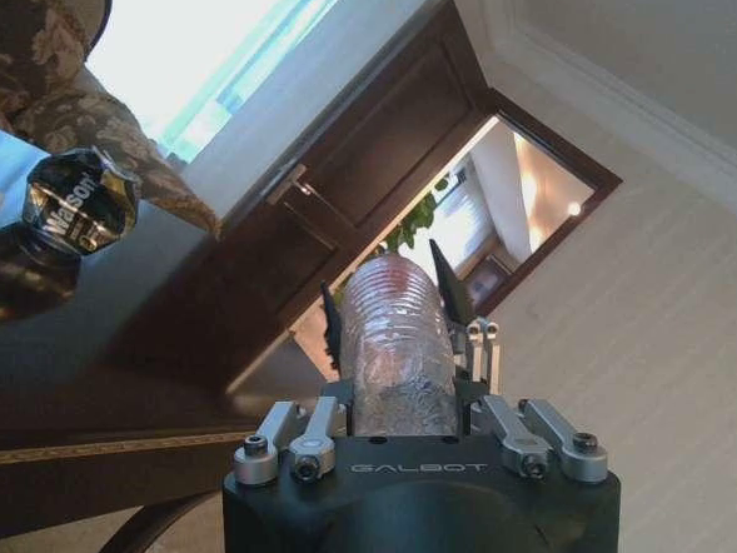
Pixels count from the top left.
- the surface at (670, 24) depth (from camera): 2.00 m
- the surface at (720, 200) depth (from camera): 2.25 m
- the surface at (128, 44) depth (from camera): 2.41 m
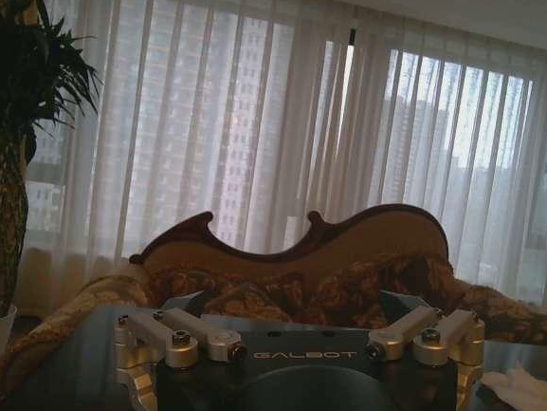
- the wads at (522, 398) depth (from camera): 0.49 m
- the sofa at (301, 264) depth (from camera): 1.90 m
- the surface at (347, 154) depth (from camera): 2.60 m
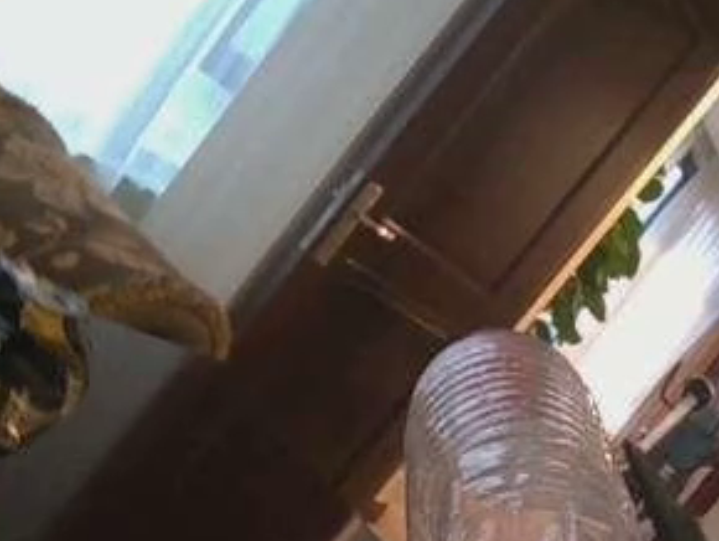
- the surface at (221, 430) depth (from camera): 0.86 m
- the surface at (308, 500) depth (from camera): 0.85 m
- the surface at (343, 16) depth (from camera): 2.55 m
